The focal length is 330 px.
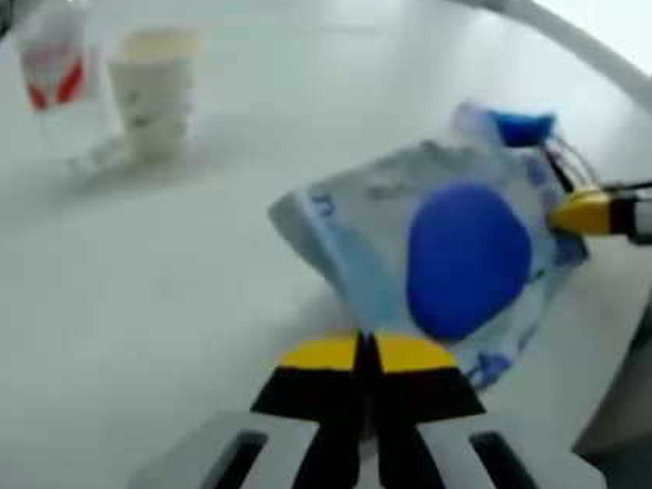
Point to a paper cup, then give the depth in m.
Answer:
(155, 82), 0.174 m

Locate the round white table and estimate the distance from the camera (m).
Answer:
(83, 281), 0.156 m

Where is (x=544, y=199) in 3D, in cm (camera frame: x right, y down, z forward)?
(16.0, -2.8, 20.5)

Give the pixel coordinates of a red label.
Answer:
(57,61)

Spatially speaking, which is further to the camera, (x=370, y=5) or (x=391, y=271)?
(x=370, y=5)

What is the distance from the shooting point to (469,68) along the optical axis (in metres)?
0.489

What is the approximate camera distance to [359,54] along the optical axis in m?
0.414

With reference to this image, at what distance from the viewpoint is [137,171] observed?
21.2 centimetres

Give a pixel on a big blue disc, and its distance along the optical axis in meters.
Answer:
(463, 259), 0.153 meters

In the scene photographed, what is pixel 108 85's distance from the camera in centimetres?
26.8

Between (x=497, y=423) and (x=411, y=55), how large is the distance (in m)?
0.535

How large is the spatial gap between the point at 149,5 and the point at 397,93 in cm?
51.1

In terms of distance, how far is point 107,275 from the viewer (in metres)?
0.163

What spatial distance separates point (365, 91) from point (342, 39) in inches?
6.79

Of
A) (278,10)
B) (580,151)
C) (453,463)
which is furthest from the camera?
(278,10)

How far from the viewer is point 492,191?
178 millimetres

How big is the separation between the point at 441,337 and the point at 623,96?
5.604 feet

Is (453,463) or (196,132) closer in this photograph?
(453,463)

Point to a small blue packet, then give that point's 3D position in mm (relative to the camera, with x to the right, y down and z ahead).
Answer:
[513, 121], at (205, -130, 305)

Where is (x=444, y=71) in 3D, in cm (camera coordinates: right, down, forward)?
(18.3, -26.8, 44.5)

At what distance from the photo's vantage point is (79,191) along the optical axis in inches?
7.46

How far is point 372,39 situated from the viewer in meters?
0.466
